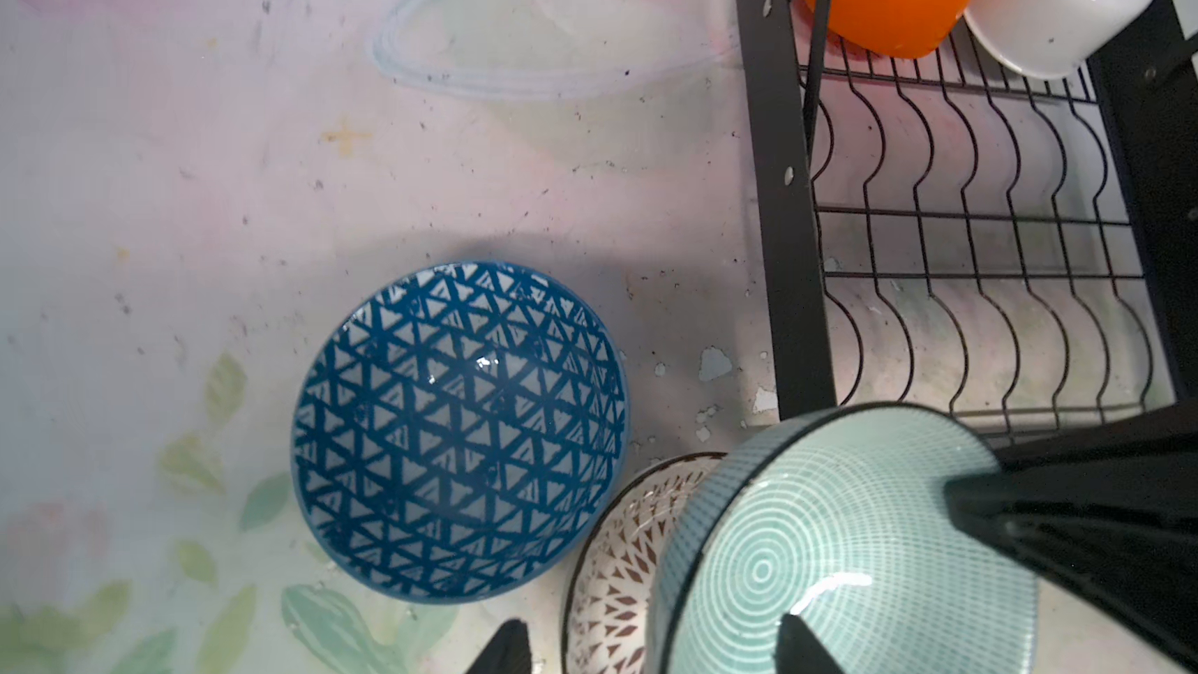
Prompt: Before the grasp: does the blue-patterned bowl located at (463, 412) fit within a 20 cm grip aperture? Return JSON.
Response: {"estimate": true}

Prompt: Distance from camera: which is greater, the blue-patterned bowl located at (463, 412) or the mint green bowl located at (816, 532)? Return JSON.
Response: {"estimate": "blue-patterned bowl"}

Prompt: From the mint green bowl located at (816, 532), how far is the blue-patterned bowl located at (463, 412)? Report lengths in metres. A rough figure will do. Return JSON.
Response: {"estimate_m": 0.16}

